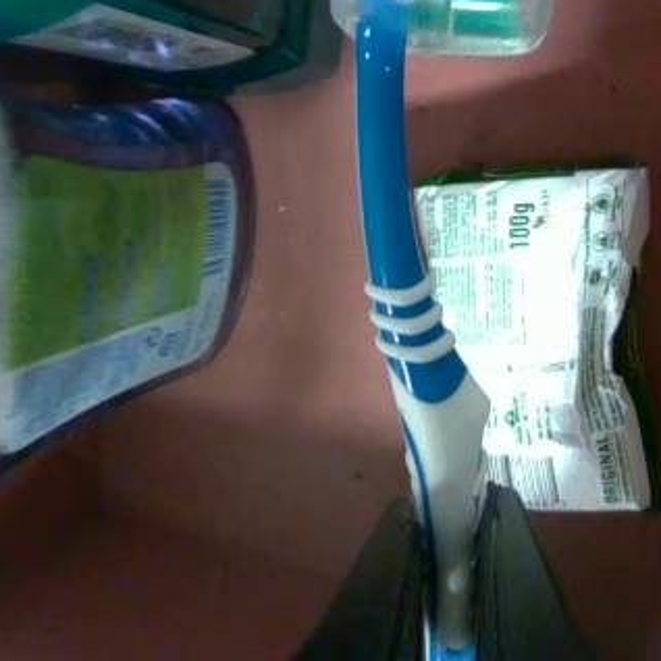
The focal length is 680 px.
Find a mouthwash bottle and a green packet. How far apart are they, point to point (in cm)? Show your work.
Mouthwash bottle: at (7, 238), depth ≈ 11.7 cm
Green packet: at (535, 233), depth ≈ 15.7 cm
Difference in the image plane ≈ 9.8 cm
Depth difference = 15.7 - 11.7 = 4.0 cm
Distance = √(difference in the image plane² + depth difference²) = √(9.8² + 4.0²) = 10.6 cm
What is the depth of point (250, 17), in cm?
14.6
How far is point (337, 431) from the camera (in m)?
0.213
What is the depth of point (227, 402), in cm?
22.1
